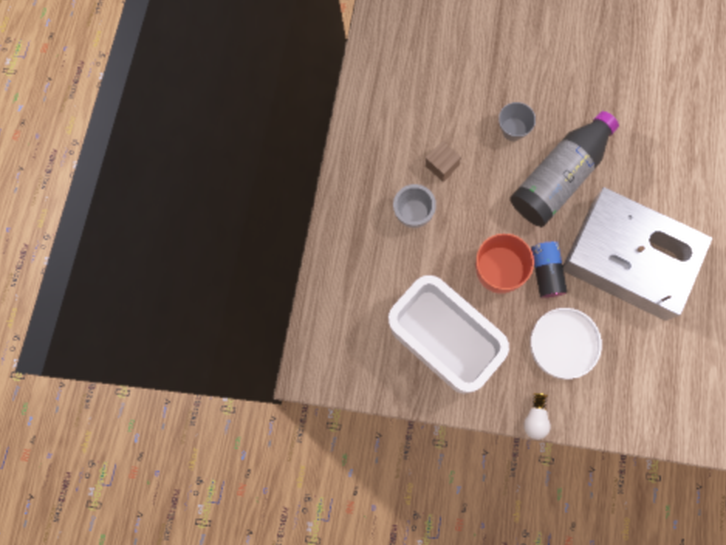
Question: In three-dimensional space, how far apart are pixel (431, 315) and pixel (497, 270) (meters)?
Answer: 0.098

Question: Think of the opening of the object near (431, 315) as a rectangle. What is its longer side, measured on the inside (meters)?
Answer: 0.111

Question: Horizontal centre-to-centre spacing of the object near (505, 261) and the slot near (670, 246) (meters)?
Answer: 0.194

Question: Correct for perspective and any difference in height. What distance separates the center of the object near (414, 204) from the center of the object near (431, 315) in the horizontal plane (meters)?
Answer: 0.158

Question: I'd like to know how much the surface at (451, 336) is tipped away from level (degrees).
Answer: 0

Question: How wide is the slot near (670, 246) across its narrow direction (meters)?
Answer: 0.025

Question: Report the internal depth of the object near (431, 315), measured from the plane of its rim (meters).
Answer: 0.056

